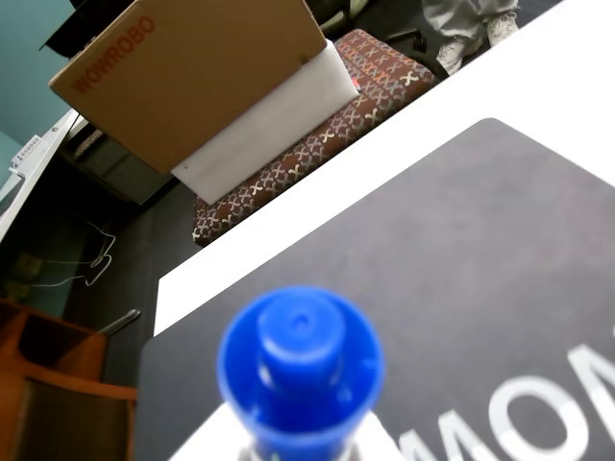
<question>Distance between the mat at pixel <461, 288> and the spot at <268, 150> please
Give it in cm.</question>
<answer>55.2 cm</answer>
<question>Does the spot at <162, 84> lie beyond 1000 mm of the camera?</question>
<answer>no</answer>
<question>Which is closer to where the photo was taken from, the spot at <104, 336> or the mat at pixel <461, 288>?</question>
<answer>the mat at pixel <461, 288></answer>
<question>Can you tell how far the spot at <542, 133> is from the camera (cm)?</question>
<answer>23.7 cm</answer>
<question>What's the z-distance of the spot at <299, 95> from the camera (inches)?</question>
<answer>24.6 in</answer>
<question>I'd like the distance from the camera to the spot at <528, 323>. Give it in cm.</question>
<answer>17.8 cm</answer>
